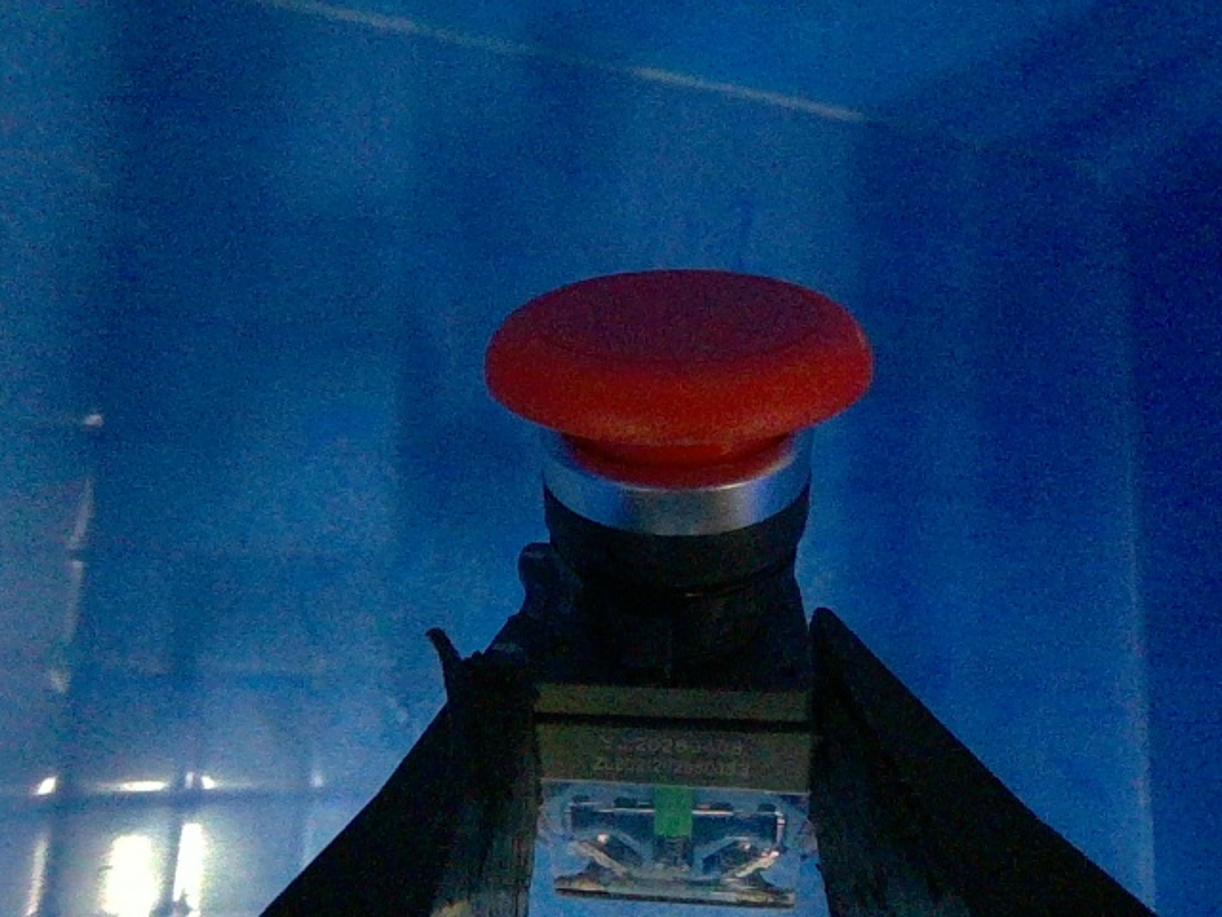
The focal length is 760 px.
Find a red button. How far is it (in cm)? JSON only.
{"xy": [655, 367], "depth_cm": 7.0}
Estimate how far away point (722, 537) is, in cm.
7.8
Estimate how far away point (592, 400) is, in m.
0.069
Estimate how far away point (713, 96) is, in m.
0.209
